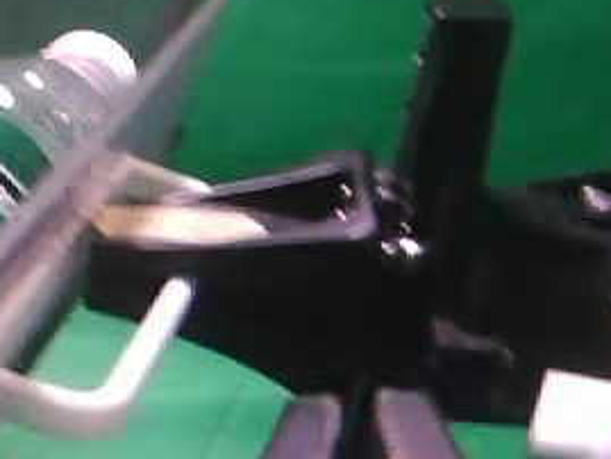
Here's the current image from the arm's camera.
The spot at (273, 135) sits 25.9 inches from the camera.
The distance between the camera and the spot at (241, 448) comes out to 23.5 inches.
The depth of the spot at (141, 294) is 11.4 inches.
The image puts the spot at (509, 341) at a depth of 11.6 inches.
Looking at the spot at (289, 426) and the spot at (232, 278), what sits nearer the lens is the spot at (289, 426).
